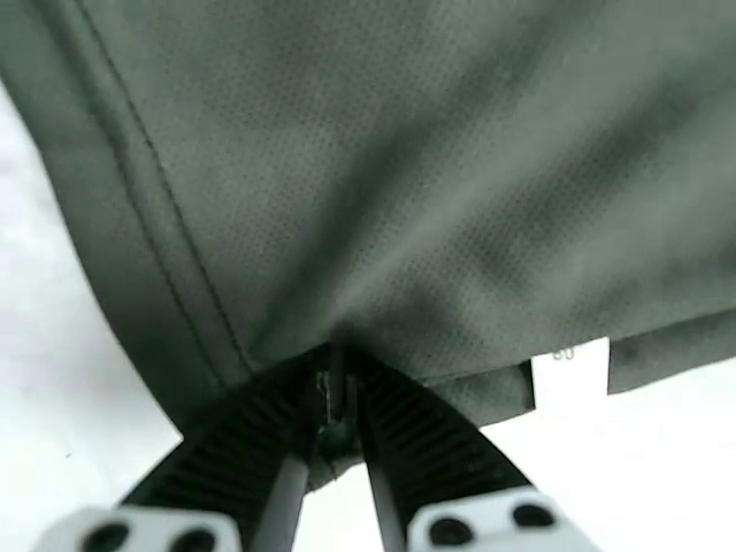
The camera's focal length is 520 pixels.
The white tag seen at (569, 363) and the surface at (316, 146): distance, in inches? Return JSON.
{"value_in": 3.1}

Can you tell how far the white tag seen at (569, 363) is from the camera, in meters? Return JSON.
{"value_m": 0.126}

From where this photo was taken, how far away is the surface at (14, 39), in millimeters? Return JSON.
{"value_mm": 102}

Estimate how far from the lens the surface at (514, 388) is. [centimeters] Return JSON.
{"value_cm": 12.9}

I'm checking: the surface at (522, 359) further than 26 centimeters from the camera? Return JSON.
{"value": false}

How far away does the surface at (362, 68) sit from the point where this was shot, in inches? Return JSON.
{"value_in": 4.1}

